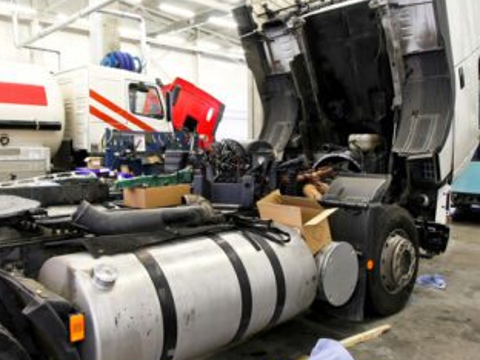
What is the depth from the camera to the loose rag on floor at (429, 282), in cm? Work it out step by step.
Edge pixels: (416, 279), (446, 284)
Actual size parallel to the image plane: about 27.3 cm
Size in the image = sqrt((446 - 416)^2 + (284 - 279)^2) = 30 px
Focal length: about 440 px
Depth = focal length * actual size / size in the image = 440 * 27.3 / 30 = 400.4 cm
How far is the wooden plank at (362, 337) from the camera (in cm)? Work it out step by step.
Edge pixels: (342, 345), (391, 326)
Actual size parallel to the image plane: about 32.9 cm
Size in the image = sqrt((391 - 342)^2 + (345 - 326)^2) = 53 px
Depth = focal length * actual size / size in the image = 440 * 32.9 / 53 = 273.1 cm
